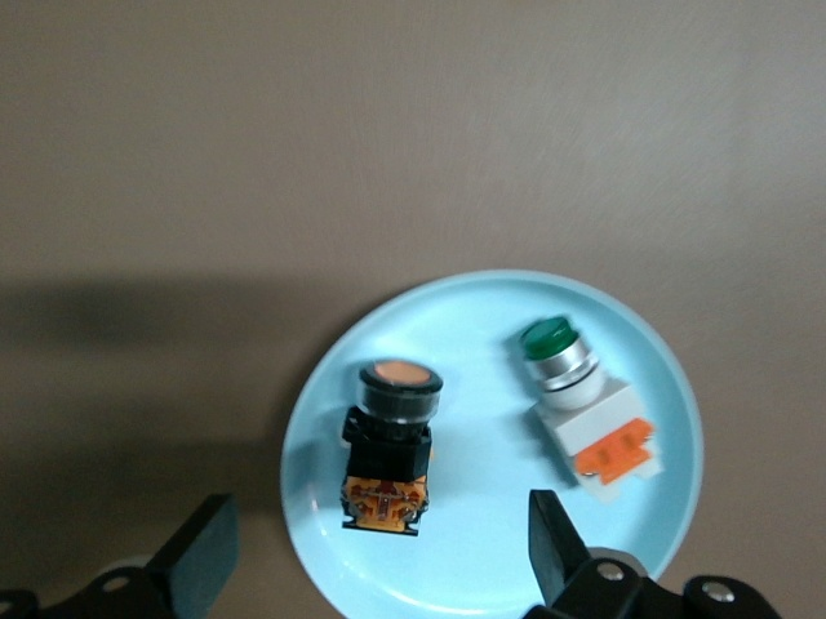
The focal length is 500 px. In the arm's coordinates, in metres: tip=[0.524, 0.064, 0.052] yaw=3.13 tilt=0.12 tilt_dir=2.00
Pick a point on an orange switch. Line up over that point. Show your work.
Orange switch: at (391, 445)
Going straight down, the gripper lands at: (387, 455)
Gap right in the image ≈ 0.001 m
Gap up in the image ≈ 0.004 m
Image right, in the arm's axes = (cos(yaw), sin(yaw)) = (cos(3.13), sin(3.13)) = (-1.000, 0.012)
Image up, in the arm's axes = (-sin(yaw), cos(yaw)) = (-0.012, -1.000)
Move = gap right × image right + gap up × image up = 0.001 × (-1.000, 0.012) + 0.004 × (-0.012, -1.000) = (-0.001, -0.004) m
Goal = tip + move = (0.524, 0.064) + (-0.001, -0.004) = (0.523, 0.060) m
Length of the move = √((-0.001)² + (-0.004)²) = 0.004 m
Lined up already (within 0.02 m)? 0.004 < 0.02, so yes
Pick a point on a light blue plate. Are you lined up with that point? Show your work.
Light blue plate: at (478, 323)
Going straight down, the gripper lands at: (387, 455)
Gap right in the image ≈ 0.040 m
Gap up in the image ≈ 0.046 m
Image right, in the arm's axes = (cos(yaw), sin(yaw)) = (cos(3.13), sin(3.13)) = (-1.000, 0.012)
Image up, in the arm's axes = (-sin(yaw), cos(yaw)) = (-0.012, -1.000)
Move = gap right × image right + gap up × image up = 0.040 × (-1.000, 0.012) + 0.046 × (-0.012, -1.000) = (-0.041, -0.046) m
Goal = tip + move = (0.524, 0.064) + (-0.041, -0.046) = (0.483, 0.018) m
Length of the move = √((-0.041)² + (-0.046)²) = 0.062 m
Lined up (within 0.02 m)? 0.062 ≥ 0.02, so no
